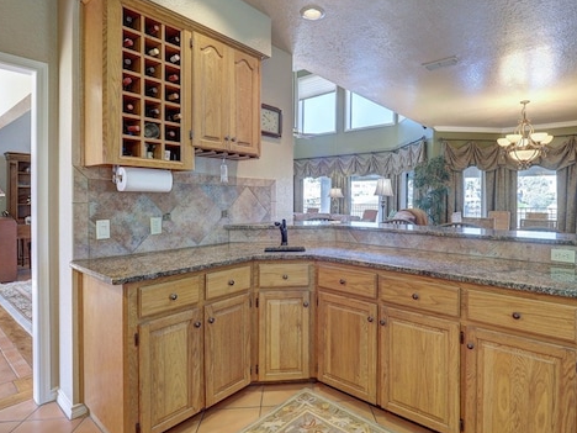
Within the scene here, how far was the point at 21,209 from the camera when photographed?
22.5ft

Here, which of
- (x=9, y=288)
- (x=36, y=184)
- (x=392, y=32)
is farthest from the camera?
(x=9, y=288)

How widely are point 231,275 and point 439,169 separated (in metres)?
5.14

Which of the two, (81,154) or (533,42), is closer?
(81,154)

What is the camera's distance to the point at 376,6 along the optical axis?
242 cm

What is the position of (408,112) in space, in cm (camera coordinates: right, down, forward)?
(203, -174, 555)

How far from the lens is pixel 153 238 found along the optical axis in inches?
95.3

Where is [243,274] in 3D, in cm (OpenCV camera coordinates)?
(-28, 37, 225)

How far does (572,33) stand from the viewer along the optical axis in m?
2.64

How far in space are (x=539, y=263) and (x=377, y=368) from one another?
3.68 ft

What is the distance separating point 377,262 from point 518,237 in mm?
861

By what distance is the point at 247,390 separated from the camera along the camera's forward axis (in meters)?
2.38

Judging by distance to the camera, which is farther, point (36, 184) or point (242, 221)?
point (242, 221)

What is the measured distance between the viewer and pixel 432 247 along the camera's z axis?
7.53 feet

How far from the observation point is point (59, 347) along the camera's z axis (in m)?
2.27

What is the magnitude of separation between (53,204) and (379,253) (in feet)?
6.76

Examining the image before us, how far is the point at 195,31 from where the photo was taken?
224 cm

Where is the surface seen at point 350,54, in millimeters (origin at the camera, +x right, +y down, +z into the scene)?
(626, -1600, 3307)

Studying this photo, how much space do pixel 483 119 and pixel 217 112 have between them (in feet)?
17.3

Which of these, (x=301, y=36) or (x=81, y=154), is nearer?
(x=81, y=154)

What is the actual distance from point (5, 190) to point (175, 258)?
6310 millimetres

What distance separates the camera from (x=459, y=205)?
21.3ft

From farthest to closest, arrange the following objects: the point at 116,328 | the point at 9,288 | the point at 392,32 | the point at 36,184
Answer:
the point at 9,288
the point at 392,32
the point at 36,184
the point at 116,328
